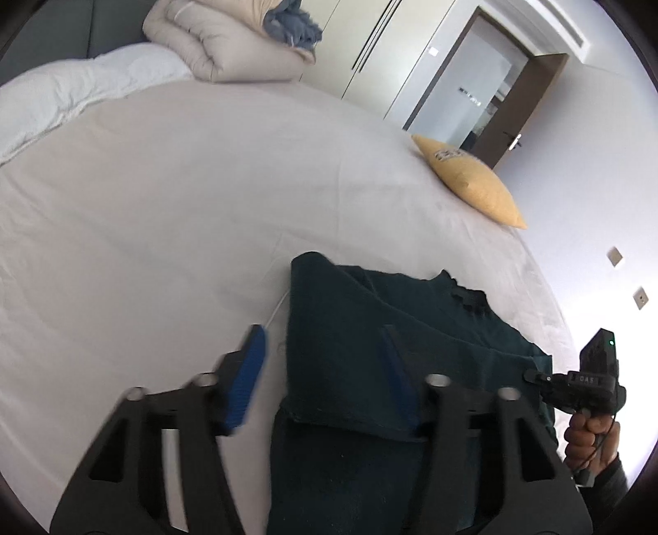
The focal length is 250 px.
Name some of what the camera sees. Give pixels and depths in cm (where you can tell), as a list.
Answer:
- dark green sweater (354, 338): 19.6 cm
- white quilt (62, 95)
- black scalloped collar (469, 296): 33.6 cm
- door (517, 103)
- folded beige duvet (230, 45)
- wardrobe (370, 41)

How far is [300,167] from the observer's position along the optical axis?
420 mm

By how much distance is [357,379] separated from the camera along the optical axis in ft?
0.570

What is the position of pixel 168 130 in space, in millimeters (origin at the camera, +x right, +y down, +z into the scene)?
(-268, -241, 346)

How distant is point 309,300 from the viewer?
0.699ft

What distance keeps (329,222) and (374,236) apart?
74 millimetres

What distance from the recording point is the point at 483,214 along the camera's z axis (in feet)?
2.367

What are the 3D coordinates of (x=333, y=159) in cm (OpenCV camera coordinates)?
(2.7, -22.4, 50.0)

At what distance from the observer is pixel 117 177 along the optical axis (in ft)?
0.789

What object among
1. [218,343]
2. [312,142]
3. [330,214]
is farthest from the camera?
[312,142]

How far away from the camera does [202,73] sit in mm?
568

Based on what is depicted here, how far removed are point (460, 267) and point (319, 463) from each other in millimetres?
417

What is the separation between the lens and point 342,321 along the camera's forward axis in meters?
0.204

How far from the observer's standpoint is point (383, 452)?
0.142 meters

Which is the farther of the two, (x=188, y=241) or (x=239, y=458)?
(x=188, y=241)

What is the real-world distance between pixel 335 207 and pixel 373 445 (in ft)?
1.047

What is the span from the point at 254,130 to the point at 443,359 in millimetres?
504

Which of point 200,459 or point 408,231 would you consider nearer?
point 200,459
